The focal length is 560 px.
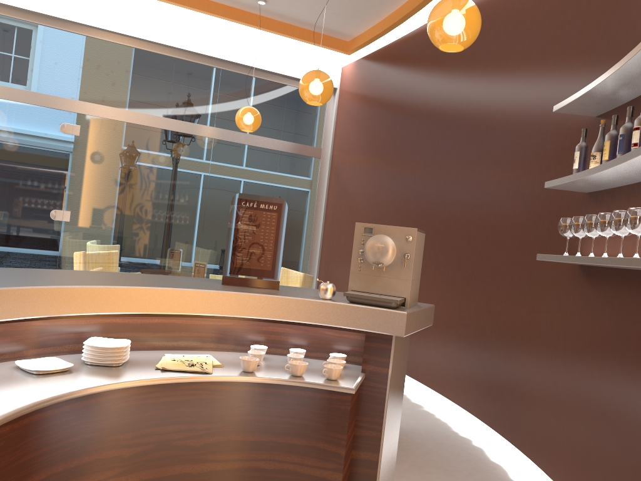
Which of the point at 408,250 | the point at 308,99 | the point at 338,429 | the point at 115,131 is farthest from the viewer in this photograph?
the point at 115,131

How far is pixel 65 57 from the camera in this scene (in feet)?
20.8

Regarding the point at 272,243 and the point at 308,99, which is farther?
the point at 308,99

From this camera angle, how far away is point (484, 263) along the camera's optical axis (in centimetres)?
452

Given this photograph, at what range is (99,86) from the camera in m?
6.51

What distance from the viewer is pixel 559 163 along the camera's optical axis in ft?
11.9

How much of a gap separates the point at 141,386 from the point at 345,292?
2.87ft

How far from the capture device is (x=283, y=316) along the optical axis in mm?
2265

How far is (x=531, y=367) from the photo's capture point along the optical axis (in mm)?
3685

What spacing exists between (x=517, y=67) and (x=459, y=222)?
1375 mm

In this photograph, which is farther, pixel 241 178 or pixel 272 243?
pixel 241 178

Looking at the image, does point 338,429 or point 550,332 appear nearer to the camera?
point 338,429

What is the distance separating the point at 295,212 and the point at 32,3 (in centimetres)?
391

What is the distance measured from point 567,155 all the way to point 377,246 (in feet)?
6.21

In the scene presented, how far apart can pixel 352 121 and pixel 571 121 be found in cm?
407

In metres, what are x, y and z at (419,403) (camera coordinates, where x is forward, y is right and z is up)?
(4.98, 0.88, -1.46)

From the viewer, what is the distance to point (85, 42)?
642 cm

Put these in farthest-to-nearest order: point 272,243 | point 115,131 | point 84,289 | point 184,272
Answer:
point 184,272, point 115,131, point 272,243, point 84,289

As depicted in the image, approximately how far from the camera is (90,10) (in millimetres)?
6351

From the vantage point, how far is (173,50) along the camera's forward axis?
6.85 meters

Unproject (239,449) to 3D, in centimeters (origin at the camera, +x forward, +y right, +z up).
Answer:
(204, -30, -77)

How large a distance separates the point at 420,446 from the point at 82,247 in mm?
4582

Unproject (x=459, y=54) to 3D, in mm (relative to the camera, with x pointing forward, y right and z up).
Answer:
(5296, 1329, 1777)
